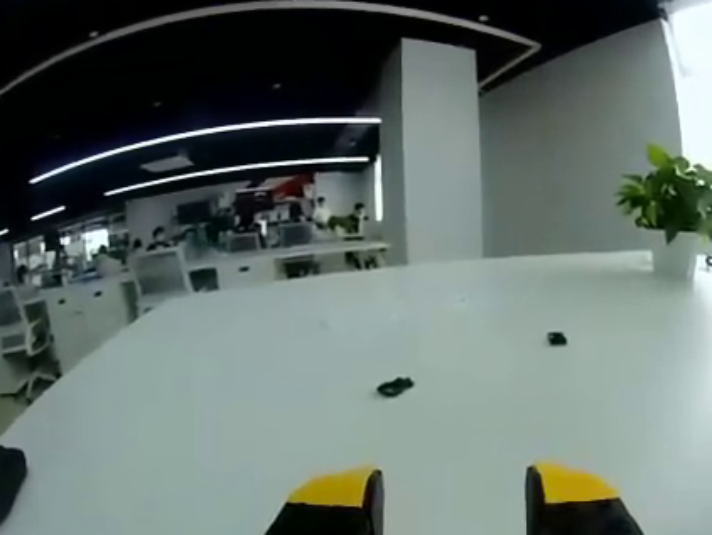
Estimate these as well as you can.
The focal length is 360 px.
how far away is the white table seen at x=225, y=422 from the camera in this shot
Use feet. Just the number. 0.9
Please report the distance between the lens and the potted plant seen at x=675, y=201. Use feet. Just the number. 2.0
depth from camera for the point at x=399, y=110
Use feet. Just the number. 8.3
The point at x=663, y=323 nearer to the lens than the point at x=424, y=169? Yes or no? yes
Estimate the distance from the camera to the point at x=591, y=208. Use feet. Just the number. 7.1
